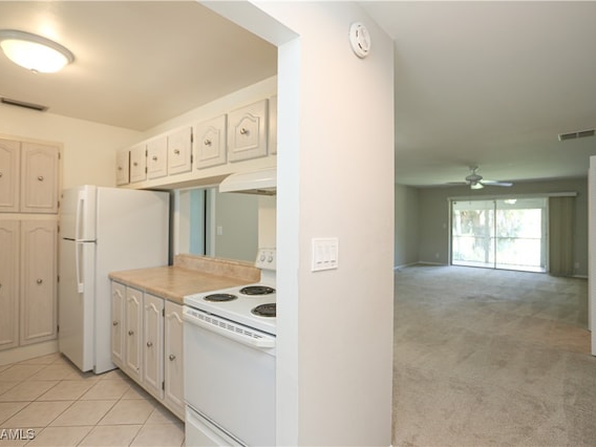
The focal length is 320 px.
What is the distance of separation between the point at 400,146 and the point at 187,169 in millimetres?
2992

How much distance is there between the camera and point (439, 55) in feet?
6.54

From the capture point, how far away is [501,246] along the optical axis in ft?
29.6

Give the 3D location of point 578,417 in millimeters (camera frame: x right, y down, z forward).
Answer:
(1955, 1348, 2235)

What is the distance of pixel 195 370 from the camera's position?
5.94ft

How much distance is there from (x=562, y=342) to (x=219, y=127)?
169 inches

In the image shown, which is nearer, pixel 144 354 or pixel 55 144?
pixel 144 354

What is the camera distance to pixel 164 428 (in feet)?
6.96

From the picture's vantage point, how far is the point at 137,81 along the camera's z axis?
8.30 feet

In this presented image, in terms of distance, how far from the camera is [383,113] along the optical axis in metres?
1.73

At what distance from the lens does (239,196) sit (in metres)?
2.92

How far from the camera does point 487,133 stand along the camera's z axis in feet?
12.4

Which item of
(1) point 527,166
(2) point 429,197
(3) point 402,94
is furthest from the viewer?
(2) point 429,197

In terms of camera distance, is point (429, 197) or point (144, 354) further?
point (429, 197)

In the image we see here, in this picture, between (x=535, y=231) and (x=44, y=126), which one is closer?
(x=44, y=126)

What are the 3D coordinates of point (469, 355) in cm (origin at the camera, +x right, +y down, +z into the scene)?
(174, 134, 326)

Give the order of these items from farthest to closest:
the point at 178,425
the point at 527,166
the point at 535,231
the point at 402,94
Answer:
the point at 535,231 → the point at 527,166 → the point at 402,94 → the point at 178,425

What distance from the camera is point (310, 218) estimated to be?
4.19ft

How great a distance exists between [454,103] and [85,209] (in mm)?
3349

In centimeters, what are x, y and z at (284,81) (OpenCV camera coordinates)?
(-5, -57, 128)

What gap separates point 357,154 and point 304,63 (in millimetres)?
480

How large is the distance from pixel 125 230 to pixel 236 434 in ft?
7.22

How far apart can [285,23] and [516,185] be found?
372 inches
